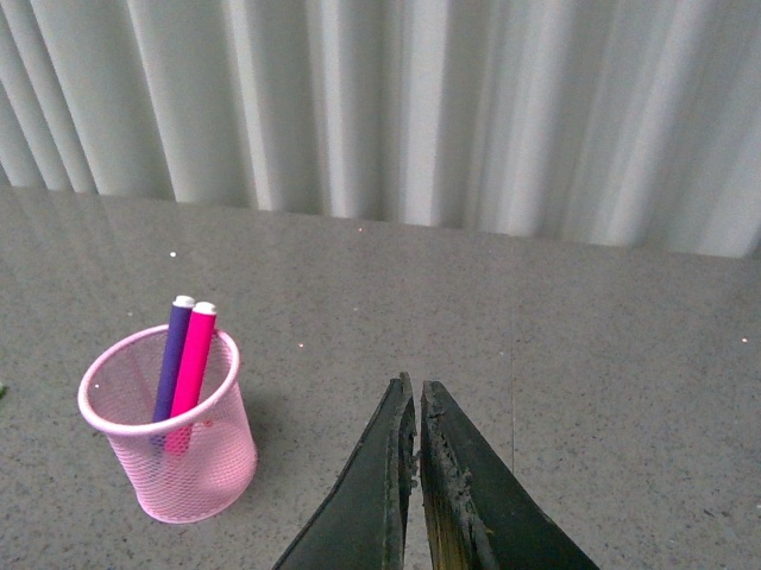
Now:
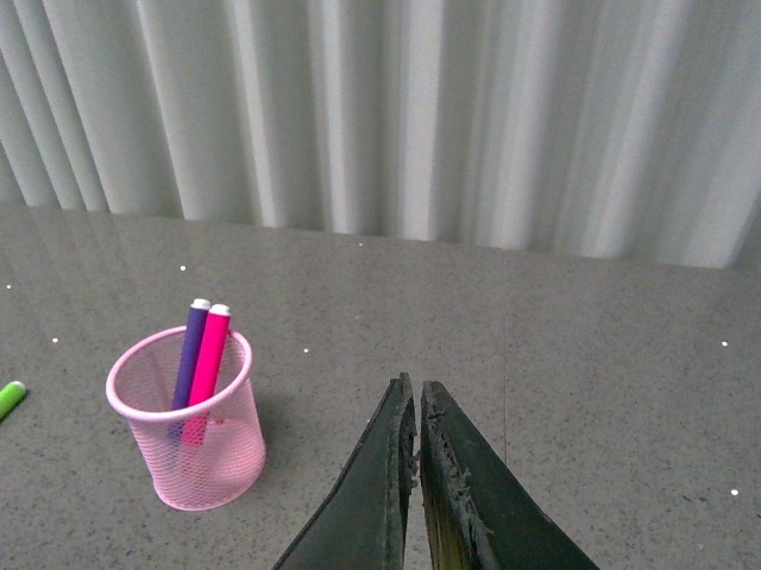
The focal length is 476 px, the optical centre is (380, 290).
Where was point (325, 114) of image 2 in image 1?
[323, 91]
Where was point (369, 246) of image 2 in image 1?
[369, 231]
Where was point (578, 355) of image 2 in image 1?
[589, 352]
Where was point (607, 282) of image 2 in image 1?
[618, 272]
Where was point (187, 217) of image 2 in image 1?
[178, 200]
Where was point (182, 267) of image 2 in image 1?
[172, 253]
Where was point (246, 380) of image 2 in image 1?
[234, 385]
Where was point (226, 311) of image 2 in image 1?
[211, 310]
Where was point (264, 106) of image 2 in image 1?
[258, 82]
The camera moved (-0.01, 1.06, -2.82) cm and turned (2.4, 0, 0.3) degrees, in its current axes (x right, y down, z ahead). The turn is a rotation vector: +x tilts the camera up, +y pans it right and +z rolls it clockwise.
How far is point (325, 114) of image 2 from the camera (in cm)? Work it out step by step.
Match in image 1: (323, 91)
Lens distortion: small
Corrected for the turn = (323, 91) rotated by (-2.4, 0, -0.3) degrees = (323, 114)
Disparity in x = 323 - 325 = -2 px, too small to triangulate
Depth: about 64.7 cm
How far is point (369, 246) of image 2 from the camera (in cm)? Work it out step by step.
Match in image 1: (369, 231)
Lens distortion: small
Corrected for the turn = (369, 231) rotated by (-2.4, 0, -0.3) degrees = (369, 251)
Disparity in y = 251 - 246 = 5 px, too small to triangulate
Depth: about 66.1 cm
